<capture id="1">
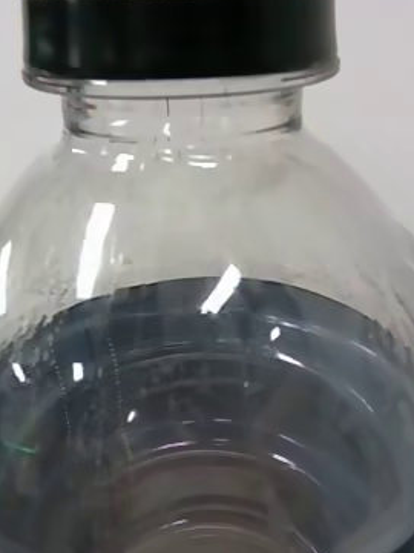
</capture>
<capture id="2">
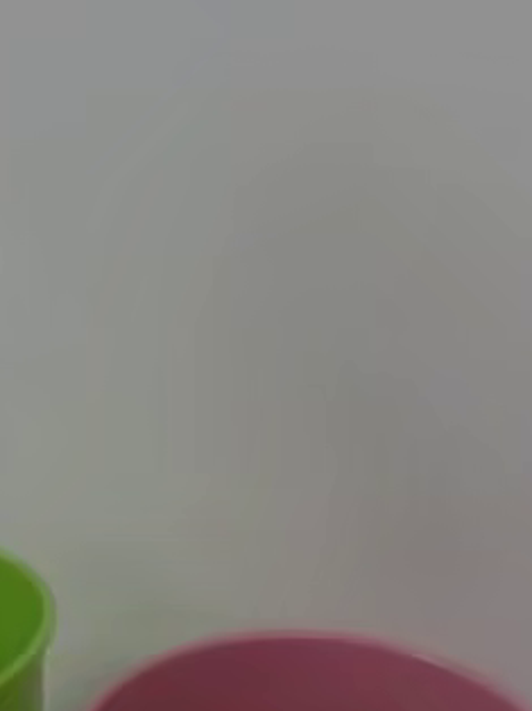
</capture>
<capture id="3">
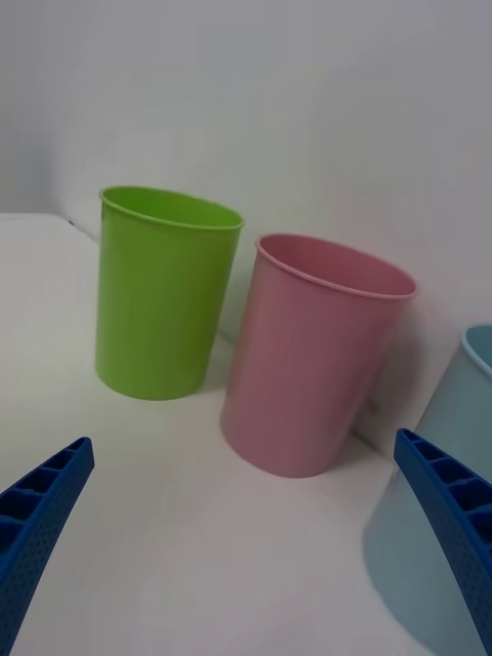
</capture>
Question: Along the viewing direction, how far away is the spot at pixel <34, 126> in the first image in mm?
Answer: Roughly 525 mm.

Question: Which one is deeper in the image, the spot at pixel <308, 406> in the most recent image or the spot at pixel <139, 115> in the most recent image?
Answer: It's the spot at pixel <139, 115> in the most recent image.

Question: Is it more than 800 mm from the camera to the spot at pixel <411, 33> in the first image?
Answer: no

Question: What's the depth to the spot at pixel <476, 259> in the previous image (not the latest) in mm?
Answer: Around 313 mm.

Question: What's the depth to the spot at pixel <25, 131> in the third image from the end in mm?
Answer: The spot at pixel <25, 131> in the third image from the end sits about 533 mm away.

